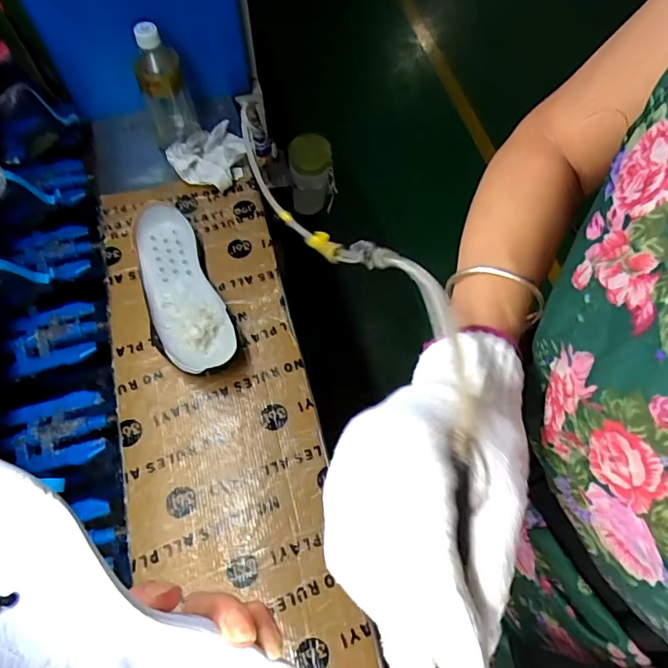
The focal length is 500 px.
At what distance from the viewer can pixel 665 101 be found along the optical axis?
0.639ft

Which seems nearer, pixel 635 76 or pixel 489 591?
pixel 489 591

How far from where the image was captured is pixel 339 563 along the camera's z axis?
212mm

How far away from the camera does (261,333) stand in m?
0.652

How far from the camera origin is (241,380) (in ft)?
2.053

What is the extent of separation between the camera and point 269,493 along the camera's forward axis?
1.860 ft

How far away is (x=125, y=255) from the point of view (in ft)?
2.253

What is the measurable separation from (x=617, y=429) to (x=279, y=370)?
1.517ft

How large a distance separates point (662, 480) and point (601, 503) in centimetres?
4.2

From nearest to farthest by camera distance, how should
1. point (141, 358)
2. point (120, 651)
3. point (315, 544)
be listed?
point (120, 651)
point (315, 544)
point (141, 358)

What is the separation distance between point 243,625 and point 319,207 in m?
0.768

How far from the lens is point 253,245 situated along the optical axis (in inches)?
27.59

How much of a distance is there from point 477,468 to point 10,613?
170 mm

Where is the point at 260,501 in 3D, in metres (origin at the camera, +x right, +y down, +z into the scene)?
(-0.083, 0.189, 0.563)

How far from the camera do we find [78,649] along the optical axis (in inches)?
6.61

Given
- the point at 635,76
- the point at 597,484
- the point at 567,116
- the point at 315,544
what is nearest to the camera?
the point at 597,484

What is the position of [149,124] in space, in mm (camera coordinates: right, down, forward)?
(-277, -315, 753)

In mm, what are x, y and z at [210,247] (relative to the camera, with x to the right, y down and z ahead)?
(-172, -120, 699)

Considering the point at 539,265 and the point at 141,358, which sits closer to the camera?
the point at 539,265

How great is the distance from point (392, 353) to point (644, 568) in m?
0.915

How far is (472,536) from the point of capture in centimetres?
20.4

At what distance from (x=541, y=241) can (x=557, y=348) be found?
11.3 cm
